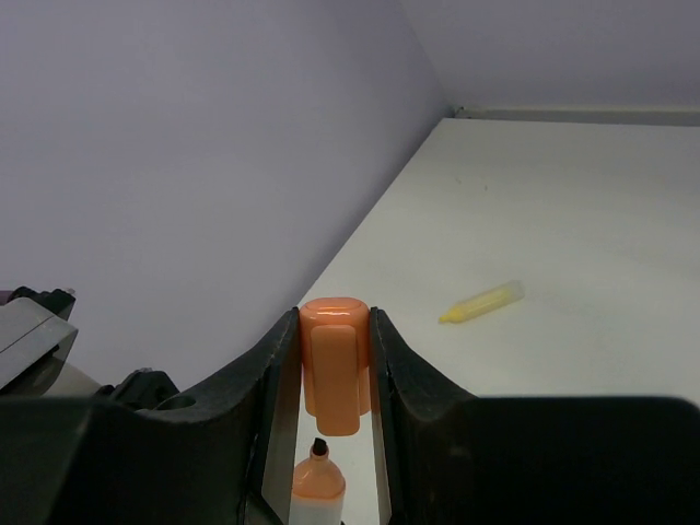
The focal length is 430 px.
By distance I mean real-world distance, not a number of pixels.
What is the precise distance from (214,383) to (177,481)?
3.9 cm

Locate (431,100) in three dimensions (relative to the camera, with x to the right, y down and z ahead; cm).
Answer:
(13.9, -29.1, 75.7)

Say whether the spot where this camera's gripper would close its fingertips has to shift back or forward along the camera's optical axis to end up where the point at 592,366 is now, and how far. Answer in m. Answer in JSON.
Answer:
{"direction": "forward", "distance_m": 0.254}

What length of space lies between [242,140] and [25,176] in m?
0.25

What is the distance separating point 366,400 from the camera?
5.66 inches

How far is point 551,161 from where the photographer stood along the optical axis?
0.58 metres

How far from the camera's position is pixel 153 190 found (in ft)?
1.77

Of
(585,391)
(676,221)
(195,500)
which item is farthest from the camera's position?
(676,221)

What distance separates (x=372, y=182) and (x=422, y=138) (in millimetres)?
130

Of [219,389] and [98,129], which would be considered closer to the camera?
[219,389]

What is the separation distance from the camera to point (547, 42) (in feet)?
1.86

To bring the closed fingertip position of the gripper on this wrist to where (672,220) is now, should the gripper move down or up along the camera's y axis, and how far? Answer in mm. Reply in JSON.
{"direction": "up", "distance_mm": 66}

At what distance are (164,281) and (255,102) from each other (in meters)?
0.27

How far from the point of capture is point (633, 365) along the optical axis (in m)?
0.39

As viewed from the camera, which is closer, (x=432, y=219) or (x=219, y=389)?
(x=219, y=389)

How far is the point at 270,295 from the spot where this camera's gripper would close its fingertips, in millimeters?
548

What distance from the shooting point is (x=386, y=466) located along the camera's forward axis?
7.5 centimetres

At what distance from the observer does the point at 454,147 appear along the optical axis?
720 millimetres

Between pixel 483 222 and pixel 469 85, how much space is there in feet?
0.91

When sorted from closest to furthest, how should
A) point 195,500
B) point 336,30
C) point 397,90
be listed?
point 195,500 → point 336,30 → point 397,90

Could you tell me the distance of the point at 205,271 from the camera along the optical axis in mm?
610

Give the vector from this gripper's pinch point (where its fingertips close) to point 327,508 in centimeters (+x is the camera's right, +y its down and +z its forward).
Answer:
(-0.5, 7.9, 2.5)

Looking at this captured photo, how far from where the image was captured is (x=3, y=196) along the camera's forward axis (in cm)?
45.5

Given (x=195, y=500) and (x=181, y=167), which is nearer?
(x=195, y=500)

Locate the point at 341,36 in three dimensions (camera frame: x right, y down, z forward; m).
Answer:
(-0.015, -0.333, 0.625)

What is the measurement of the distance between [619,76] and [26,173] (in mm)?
709

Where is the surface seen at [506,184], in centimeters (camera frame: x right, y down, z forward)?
(21.7, -11.4, 60.4)
